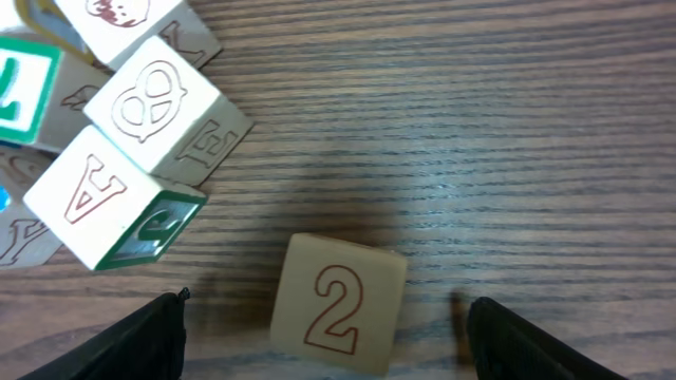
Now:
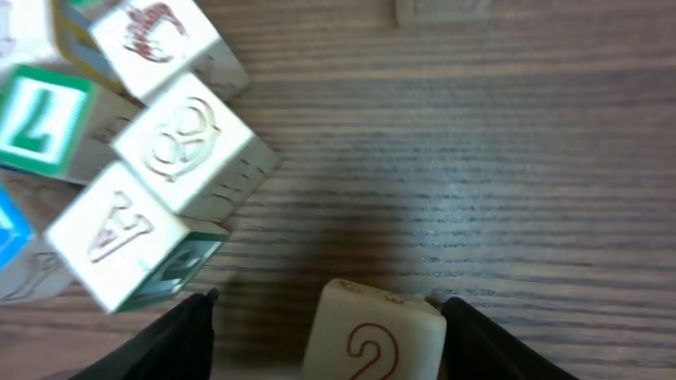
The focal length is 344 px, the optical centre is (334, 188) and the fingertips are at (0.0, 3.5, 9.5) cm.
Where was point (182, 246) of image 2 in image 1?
[157, 205]
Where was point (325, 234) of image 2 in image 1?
[298, 193]
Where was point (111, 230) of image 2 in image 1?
[86, 192]
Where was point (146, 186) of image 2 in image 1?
[118, 148]
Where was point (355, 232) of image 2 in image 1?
[326, 190]
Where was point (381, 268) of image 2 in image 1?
[352, 223]
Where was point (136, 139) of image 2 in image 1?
[106, 103]
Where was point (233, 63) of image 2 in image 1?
[201, 29]
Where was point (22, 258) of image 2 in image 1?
[2, 224]
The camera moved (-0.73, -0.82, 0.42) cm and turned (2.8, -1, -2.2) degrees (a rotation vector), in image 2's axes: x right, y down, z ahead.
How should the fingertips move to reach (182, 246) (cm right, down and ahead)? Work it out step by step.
Same point in image 1: (157, 205)
Lens distortion: small
With the camera's turn undone = (157, 205) rotated by (-2.8, 1, 2.2) degrees = (163, 215)
Parallax in y = 215 − 246 = -31 px
Pixels from centre = 215 − 188 = 27 px
Depth = (focal length × move down − pixels from centre × move ahead) / parallax = (344 × (-0.82) − 27 × 0.42) / (-31) = (-282.08 − 11.34) / (-31) = -293.42 / (-31) = 9.5 cm
Right of the camera = (x − centre x) × depth / focal length = (182 − 334) × 9.5 / 344 = -4.2 cm
Down from the camera = (y − centre y) × depth / focal length = (246 − 188) × 9.5 / 344 = 1.6 cm
Offset = (right, down, depth) − fingertips = (-4.2, 1.6, 9.5) − (0.0, 3.5, 9.5) = (-4.2, -1.9, 0.0) cm
If I closed now, would that point be between the fingertips? maybe
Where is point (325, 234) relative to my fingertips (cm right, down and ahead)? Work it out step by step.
Same point in image 1: (298, 193)
Lens distortion: small
With the camera's turn undone = (298, 193) rotated by (-2.8, 1, 2.2) degrees = (304, 209)
Parallax in y = 209 − 234 = -25 px
Pixels from centre = 209 − 188 = 21 px
Depth = (focal length × move down − pixels from centre × move ahead) / parallax = (344 × (-0.82) − 21 × 0.42) / (-25) = (-282.08 − 8.82) / (-25) = -290.9 / (-25) = 11.6 cm
Right of the camera = (x − centre x) × depth / focal length = (325 − 334) × 11.6 / 344 = -0.3 cm
Down from the camera = (y − centre y) × depth / focal length = (234 − 188) × 11.6 / 344 = 1.6 cm
Offset = (right, down, depth) − fingertips = (-0.3, 1.6, 11.6) − (0.0, 3.5, 9.5) = (-0.3, -1.9, 2.1) cm
If I closed now, would that point be between the fingertips? no
